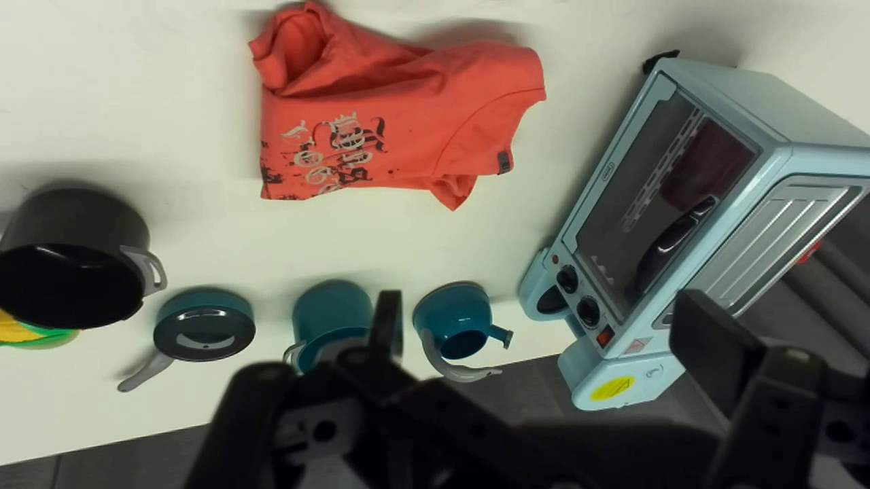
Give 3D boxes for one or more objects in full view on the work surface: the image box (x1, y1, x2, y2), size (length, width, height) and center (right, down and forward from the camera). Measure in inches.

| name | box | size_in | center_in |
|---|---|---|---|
| red t-shirt | [249, 3, 545, 210] | [10.4, 7.1, 2.0] | [-1.4, -4.6, 18.9] |

